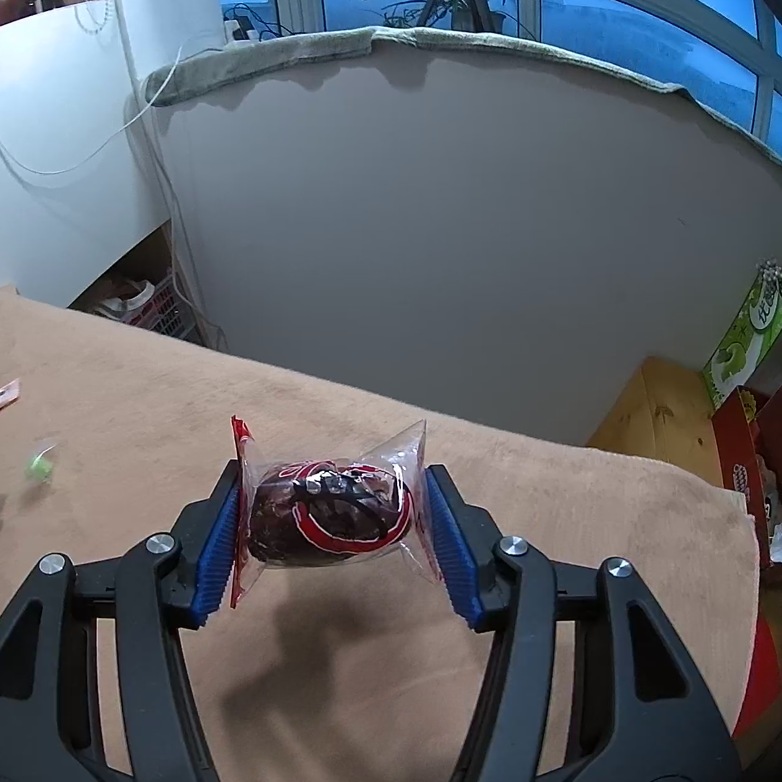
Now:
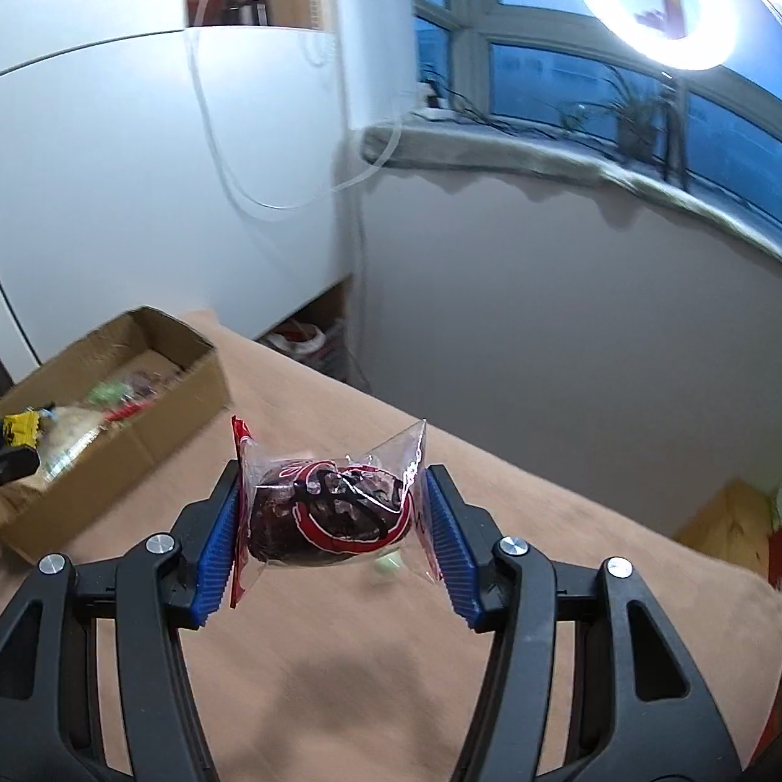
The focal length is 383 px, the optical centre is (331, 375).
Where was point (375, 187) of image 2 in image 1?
[168, 127]
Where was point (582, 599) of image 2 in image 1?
on the gripper
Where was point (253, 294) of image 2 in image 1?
[57, 260]
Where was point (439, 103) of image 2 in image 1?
[247, 34]
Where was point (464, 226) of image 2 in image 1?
[251, 138]
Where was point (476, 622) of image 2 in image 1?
on the gripper
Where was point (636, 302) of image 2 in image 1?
[456, 165]
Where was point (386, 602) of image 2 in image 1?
[35, 518]
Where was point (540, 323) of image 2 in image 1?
[353, 216]
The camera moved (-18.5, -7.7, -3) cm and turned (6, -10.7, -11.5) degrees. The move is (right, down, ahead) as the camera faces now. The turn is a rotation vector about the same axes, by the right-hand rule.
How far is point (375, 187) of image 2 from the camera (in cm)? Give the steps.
Same point in image 1: (168, 127)
Lens distortion: too large to triangulate
Estimated depth: about 66.0 cm
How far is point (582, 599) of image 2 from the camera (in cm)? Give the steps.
Same point in image 1: it moves with the camera, so can't triangulate
Estimated depth: about 5.8 cm
